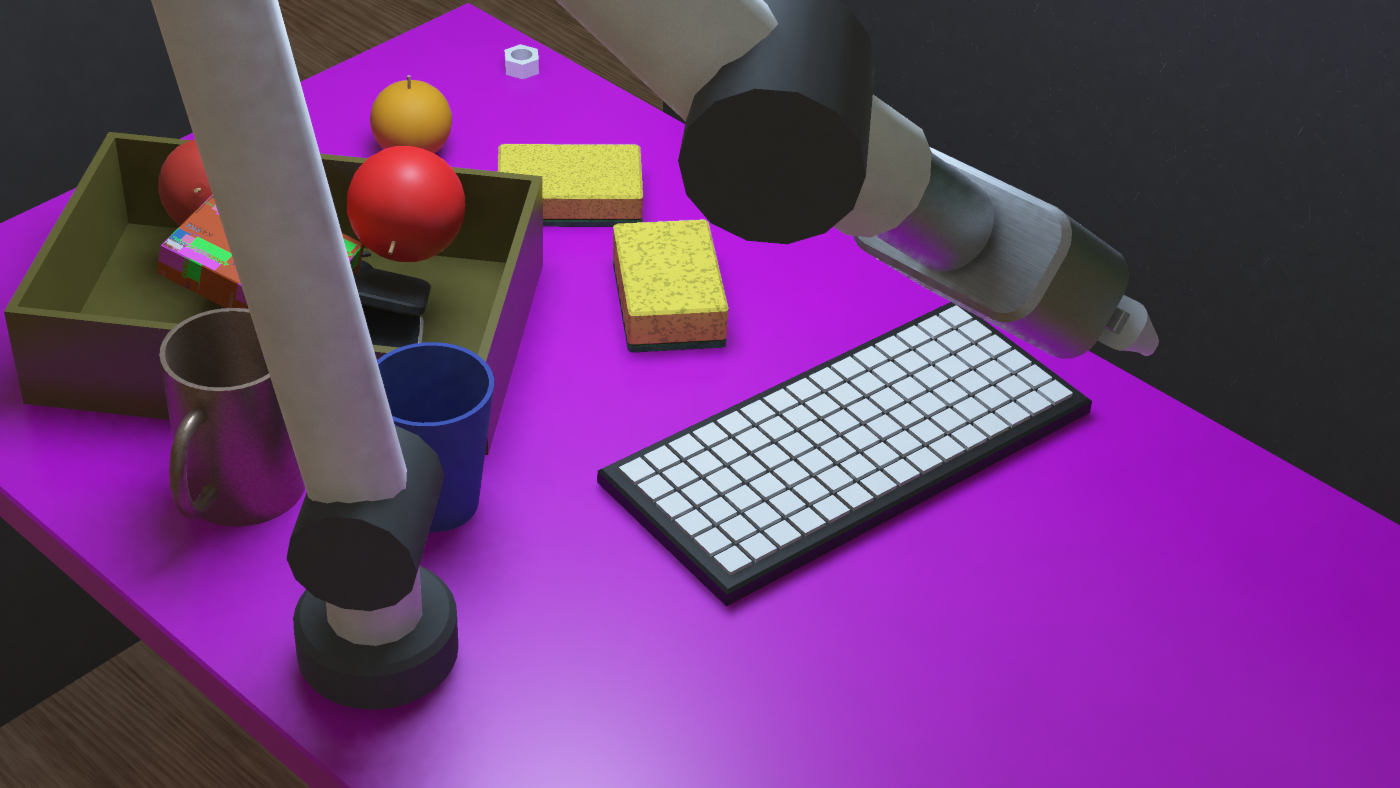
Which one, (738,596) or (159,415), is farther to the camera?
(159,415)

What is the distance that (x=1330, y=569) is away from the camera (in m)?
1.328

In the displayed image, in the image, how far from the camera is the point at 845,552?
1322mm

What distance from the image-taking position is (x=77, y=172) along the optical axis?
1.992 m

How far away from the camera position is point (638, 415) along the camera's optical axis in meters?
1.410

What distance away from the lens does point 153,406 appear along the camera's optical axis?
4.536ft

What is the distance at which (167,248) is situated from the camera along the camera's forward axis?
136.5cm

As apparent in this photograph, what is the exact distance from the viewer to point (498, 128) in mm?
1653

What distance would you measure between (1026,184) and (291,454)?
0.737 meters

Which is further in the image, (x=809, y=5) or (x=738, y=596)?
(x=738, y=596)

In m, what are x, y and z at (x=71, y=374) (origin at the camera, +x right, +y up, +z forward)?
(-0.394, 0.012, 1.373)

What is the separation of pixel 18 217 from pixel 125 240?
0.279ft

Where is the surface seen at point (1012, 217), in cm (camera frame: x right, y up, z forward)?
(13.2, 7.4, 92.3)

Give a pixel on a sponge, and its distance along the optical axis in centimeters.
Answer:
(669,286), 145.9 centimeters

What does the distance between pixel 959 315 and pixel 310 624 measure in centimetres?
50.3

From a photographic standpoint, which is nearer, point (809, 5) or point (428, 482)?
point (809, 5)

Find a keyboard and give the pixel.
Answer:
(840, 449)

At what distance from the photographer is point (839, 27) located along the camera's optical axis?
830 mm

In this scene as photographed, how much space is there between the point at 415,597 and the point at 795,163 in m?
0.483
